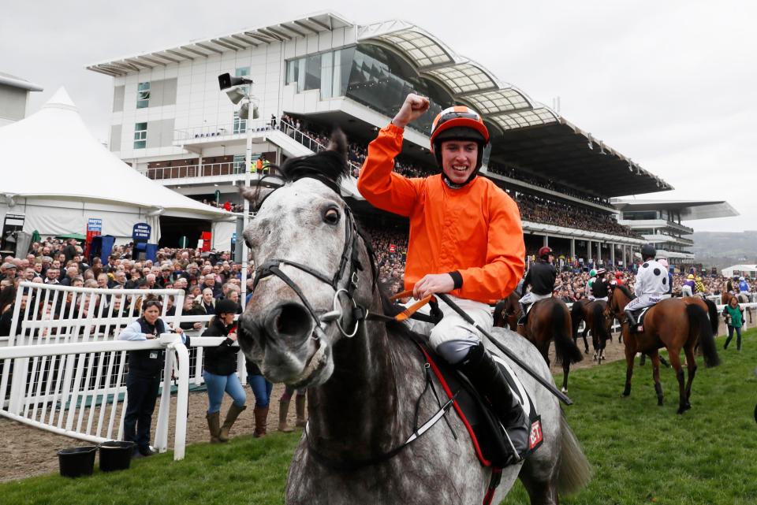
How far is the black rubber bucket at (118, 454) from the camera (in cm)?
491.4
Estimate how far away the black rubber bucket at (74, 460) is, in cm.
463.7
